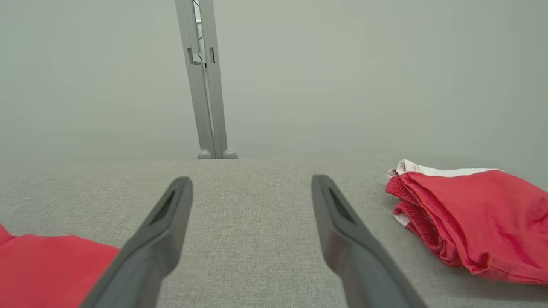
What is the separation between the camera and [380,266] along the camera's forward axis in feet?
0.245

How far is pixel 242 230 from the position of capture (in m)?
0.324

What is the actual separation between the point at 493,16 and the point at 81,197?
822 millimetres

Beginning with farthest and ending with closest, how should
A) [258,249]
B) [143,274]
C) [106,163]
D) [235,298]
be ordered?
[106,163] → [258,249] → [235,298] → [143,274]

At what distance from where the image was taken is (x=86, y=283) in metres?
0.217

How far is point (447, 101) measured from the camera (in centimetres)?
72.5

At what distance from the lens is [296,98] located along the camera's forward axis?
726 mm

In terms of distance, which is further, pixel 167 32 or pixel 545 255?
pixel 167 32

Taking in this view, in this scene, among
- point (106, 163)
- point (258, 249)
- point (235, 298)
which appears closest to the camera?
point (235, 298)

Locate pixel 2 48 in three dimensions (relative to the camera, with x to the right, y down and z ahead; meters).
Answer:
(-0.679, -0.267, 0.666)

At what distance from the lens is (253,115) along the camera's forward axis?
0.749 m

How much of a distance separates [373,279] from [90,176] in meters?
0.478

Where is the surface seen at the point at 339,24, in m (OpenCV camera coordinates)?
(0.136, -0.271, 0.649)

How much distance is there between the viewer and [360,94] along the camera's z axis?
2.361 ft

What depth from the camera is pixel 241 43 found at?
0.669 meters

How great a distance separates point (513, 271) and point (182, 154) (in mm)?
717

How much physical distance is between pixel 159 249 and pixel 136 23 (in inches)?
27.94

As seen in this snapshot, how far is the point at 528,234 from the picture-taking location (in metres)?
0.280

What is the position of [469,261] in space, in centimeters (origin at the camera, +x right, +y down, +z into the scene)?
(15.6, 8.7, 25.2)

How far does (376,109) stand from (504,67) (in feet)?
0.886

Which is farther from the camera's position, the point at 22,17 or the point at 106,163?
the point at 22,17

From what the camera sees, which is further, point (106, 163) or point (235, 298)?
point (106, 163)

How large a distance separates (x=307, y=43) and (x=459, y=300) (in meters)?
0.553
